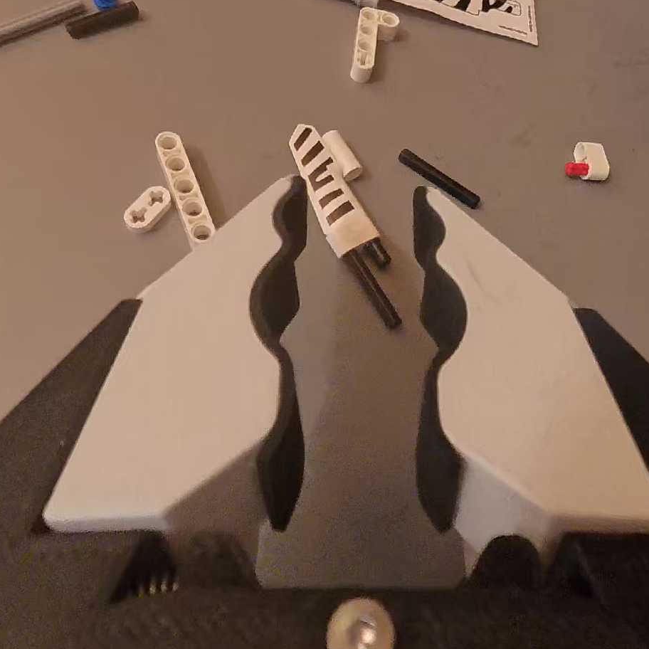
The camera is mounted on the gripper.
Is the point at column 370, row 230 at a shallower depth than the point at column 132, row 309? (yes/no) no
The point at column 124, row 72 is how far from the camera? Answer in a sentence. Relative to the camera, the point at column 124, row 72 sits at a depth of 186 mm.
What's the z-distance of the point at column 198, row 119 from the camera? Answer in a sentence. The distance from the camera to the point at column 198, row 119 is 185 mm.
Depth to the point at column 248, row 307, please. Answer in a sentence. Looking through the camera, the point at column 248, row 307 is about 95 mm away.
